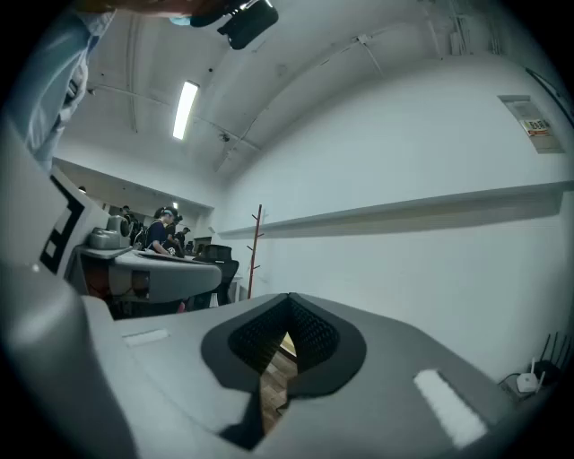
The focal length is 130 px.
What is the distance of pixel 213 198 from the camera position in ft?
10.390

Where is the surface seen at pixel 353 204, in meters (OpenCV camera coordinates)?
(0.442, -0.149, 0.859)

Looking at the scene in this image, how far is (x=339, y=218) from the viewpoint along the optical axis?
1.078 m

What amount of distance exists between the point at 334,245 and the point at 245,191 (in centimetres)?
185.7

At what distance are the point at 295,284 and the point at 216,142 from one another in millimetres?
3078

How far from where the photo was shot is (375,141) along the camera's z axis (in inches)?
32.35

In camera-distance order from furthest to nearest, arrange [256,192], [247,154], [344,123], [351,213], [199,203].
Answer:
1. [199,203]
2. [247,154]
3. [256,192]
4. [344,123]
5. [351,213]

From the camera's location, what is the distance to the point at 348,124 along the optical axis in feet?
3.386

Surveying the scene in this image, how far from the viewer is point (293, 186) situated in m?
1.370

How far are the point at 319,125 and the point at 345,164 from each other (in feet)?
2.492

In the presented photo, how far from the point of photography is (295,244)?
53.58 inches

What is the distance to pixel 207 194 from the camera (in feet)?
10.087

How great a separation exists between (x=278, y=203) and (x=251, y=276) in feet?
2.857

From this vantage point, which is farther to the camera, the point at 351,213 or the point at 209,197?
the point at 209,197

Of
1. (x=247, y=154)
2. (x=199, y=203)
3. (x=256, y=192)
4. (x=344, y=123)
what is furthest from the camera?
(x=199, y=203)

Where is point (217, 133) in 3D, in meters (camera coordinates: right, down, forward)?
(-1.384, -1.835, 2.163)

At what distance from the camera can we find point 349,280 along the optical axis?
35.51 inches

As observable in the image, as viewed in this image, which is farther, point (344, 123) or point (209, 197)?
point (209, 197)

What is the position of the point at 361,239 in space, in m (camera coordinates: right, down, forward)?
(0.531, 0.094, 0.908)

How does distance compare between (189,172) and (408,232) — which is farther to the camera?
(189,172)

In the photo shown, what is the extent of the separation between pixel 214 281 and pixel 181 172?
3812mm

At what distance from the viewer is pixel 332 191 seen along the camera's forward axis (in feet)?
3.329

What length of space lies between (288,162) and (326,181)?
2.324 ft
